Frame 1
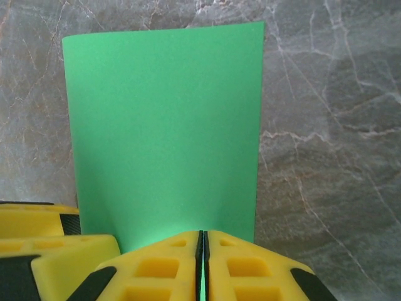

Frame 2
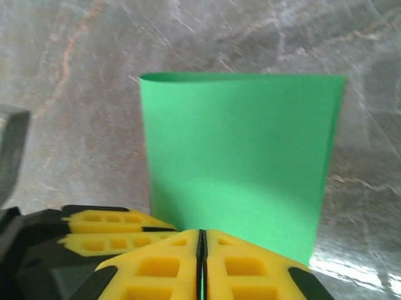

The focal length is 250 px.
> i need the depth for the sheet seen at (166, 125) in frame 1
Around 10 centimetres.
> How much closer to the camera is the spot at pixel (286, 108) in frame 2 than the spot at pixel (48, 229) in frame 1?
4 centimetres.
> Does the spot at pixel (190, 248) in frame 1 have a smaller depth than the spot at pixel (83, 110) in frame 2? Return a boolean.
True
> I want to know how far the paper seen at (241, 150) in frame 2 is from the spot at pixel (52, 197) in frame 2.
Around 25 centimetres.
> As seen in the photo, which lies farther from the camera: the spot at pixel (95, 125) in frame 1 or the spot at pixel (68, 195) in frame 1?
The spot at pixel (68, 195) in frame 1.
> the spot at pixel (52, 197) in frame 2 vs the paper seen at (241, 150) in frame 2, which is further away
The spot at pixel (52, 197) in frame 2.
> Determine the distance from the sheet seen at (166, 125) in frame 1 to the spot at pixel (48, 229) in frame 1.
Around 10 centimetres.
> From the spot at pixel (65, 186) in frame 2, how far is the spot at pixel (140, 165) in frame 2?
Around 13 centimetres.
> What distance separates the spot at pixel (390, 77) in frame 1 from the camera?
Around 6 centimetres.
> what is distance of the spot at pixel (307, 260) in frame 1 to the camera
Around 8 centimetres.
